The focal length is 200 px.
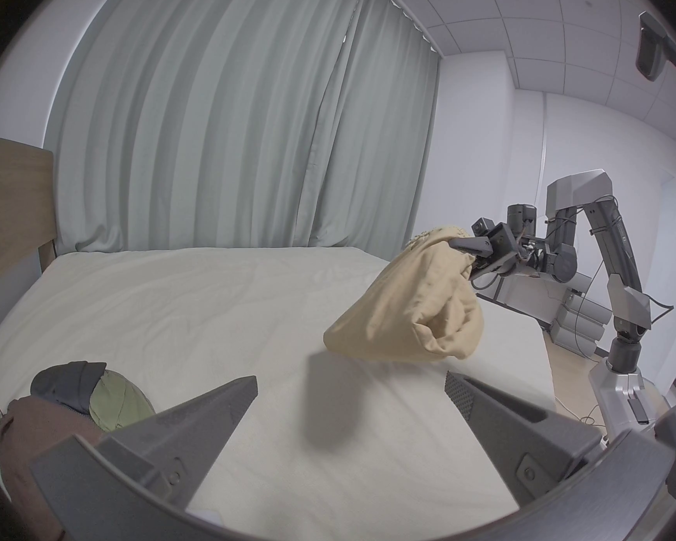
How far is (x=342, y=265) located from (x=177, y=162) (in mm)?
995

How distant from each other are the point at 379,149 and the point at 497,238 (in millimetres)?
1599

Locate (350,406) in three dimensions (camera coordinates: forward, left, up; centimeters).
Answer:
(28.6, -1.8, -21.9)

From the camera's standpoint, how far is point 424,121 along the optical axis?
1719mm

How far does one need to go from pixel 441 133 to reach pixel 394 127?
687 mm

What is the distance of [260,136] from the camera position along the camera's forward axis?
96.2cm

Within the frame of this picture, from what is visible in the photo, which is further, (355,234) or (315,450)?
(355,234)

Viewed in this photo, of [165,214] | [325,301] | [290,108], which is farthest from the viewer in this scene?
[290,108]

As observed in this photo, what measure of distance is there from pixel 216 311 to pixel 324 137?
1214 mm

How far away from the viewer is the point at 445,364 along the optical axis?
41.4 cm

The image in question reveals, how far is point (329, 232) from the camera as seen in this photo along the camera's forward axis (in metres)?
1.51

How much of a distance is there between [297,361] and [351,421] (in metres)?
0.15

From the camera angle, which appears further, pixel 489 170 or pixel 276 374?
pixel 489 170

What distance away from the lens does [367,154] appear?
146.5 centimetres

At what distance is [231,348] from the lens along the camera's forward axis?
353 mm

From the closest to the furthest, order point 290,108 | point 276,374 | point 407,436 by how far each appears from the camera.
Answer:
1. point 407,436
2. point 276,374
3. point 290,108

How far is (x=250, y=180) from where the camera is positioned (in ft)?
3.40

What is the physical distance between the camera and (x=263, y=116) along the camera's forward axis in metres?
0.92

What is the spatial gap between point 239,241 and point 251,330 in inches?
33.98

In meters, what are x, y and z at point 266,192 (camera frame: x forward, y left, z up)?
(1.147, 0.432, 0.468)

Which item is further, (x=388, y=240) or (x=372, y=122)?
(x=388, y=240)

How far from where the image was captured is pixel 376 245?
76.84 inches

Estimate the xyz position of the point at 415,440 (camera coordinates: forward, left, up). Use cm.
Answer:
(23.2, -11.4, -25.6)
